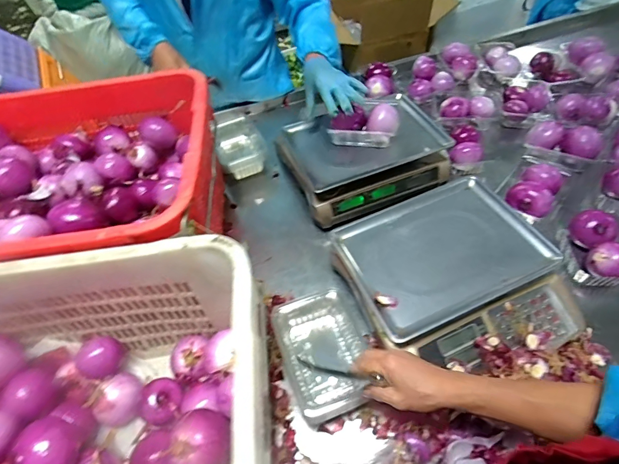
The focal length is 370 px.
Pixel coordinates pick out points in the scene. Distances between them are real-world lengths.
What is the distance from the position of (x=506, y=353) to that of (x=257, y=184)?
0.67 metres

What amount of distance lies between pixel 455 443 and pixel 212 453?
13.51 inches

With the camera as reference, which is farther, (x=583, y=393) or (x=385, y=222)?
(x=385, y=222)

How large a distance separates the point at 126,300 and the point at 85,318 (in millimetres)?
94

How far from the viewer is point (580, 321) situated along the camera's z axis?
2.103ft

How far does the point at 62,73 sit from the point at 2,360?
158.5cm

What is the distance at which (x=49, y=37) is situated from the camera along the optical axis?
5.617 feet

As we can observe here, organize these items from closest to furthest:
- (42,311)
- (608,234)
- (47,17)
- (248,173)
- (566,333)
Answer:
(42,311) → (566,333) → (608,234) → (248,173) → (47,17)

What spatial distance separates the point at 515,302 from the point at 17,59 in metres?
1.91

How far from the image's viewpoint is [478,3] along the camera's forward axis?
6.680ft

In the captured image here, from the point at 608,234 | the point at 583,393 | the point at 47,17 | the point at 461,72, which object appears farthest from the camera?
the point at 47,17

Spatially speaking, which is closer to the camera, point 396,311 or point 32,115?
point 396,311

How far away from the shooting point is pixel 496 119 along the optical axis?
0.97 meters

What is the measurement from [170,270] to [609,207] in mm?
897

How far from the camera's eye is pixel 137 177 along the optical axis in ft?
2.41

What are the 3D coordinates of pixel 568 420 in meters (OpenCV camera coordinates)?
(0.272, 0.198, 0.384)

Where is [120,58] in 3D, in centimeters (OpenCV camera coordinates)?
(-94.8, -87.4, 183.7)

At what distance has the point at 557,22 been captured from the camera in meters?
1.24

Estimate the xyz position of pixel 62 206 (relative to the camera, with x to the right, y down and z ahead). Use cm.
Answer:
(-39.5, -4.0, 58.5)

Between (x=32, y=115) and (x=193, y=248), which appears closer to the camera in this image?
(x=193, y=248)

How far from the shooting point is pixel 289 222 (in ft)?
2.78

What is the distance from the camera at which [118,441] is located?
0.58 m

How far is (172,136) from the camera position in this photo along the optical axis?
2.476ft
